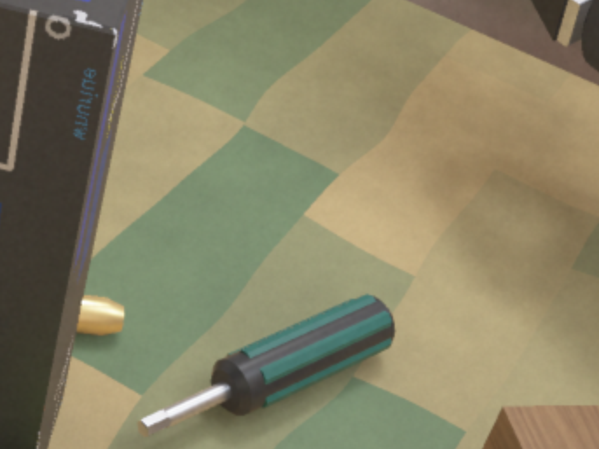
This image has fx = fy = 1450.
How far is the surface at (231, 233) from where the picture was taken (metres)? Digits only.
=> 0.614
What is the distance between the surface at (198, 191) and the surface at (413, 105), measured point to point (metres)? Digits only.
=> 0.141
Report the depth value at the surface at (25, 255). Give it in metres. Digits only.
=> 0.389
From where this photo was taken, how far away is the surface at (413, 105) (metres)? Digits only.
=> 0.721
